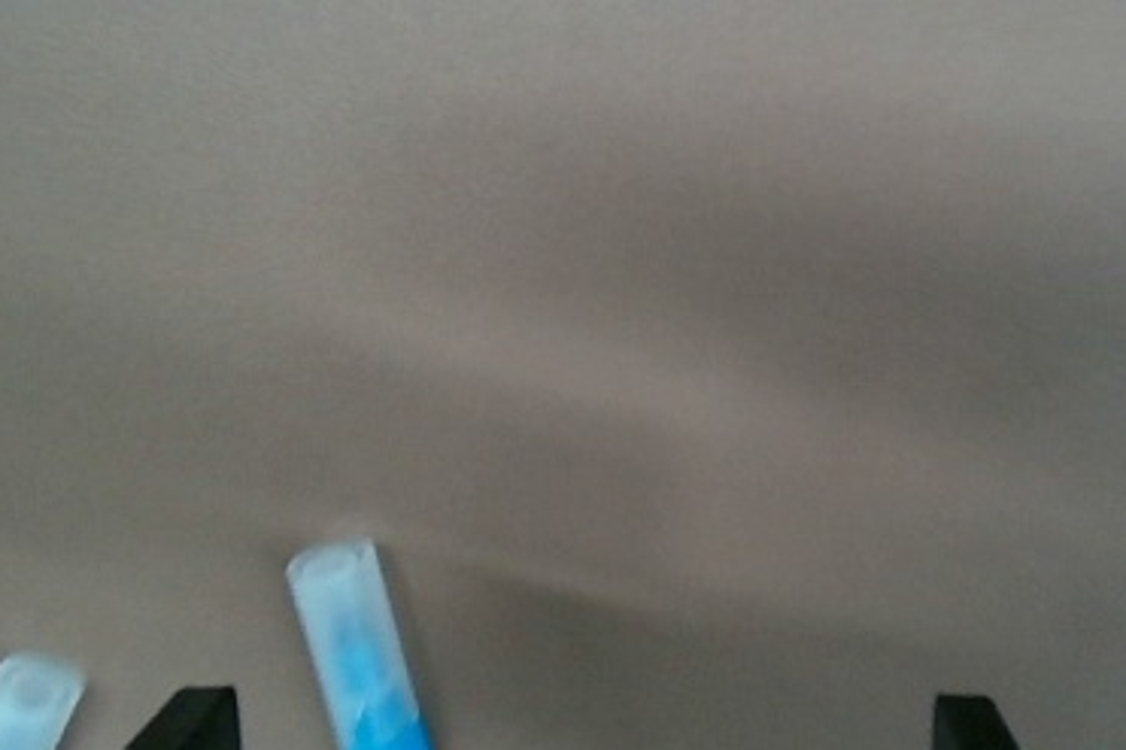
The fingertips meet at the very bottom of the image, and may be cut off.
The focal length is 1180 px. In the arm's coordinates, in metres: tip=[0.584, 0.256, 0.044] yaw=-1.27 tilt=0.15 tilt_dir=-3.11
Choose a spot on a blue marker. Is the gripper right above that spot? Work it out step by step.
Blue marker: at (338, 581)
Going straight down, the gripper lands at: (624, 567)
Error right in the image ≈ -0.051 m
Error up in the image ≈ -0.001 m
Image right, in the arm's axes = (cos(yaw), sin(yaw)) = (cos(-1.27), sin(-1.27)) = (0.296, -0.955)
Image up, in the arm's axes = (-sin(yaw), cos(yaw)) = (0.955, 0.296)
Move = error right × image right + error up × image up = -0.051 × (0.296, -0.955) + (-0.001) × (0.955, 0.296) = (-0.016, 0.048) m
Goal = tip + move = (0.584, 0.256) + (-0.016, 0.048) = (0.568, 0.304) m
Distance to move = √((-0.016)² + 0.048²) = 0.051 m
Lined up (within 0.02 m)? 0.051 ≥ 0.02, so no
